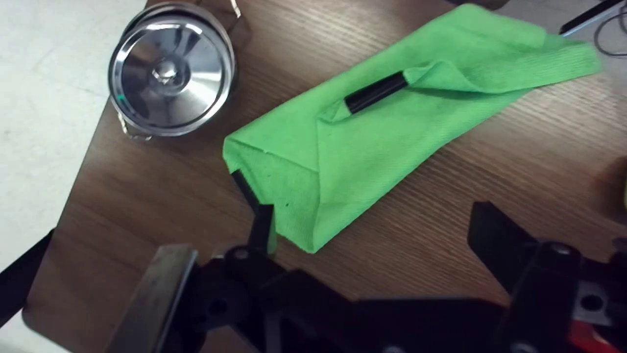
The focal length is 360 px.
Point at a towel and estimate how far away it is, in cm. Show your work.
Pixel: (381, 142)
Endpoints: (258, 201), (547, 33)
Span in the image = √((547 − 258)² + (201 − 33)²) = 334 px
Real span ≈ 26.7 cm
Depth = focal length × real span ÷ span in the image = 360 × 26.7 ÷ 334 = 28.8 cm
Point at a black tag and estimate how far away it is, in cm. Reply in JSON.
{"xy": [376, 91], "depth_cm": 27.6}
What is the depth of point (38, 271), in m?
0.36
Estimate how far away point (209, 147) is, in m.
0.32
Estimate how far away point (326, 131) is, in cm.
29.9
